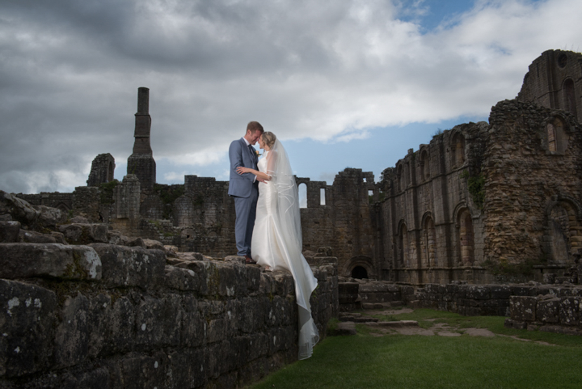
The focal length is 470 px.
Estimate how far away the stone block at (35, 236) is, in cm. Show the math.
Endpoints: (18, 236), (56, 239)
Real size ~ 19.8 cm
Size in the image = sqrt((56 - 18)**2 + (239 - 236)**2) = 38 px
Depth = focal length * real size / size in the image = 470 * 19.8 / 38 = 244.9 cm
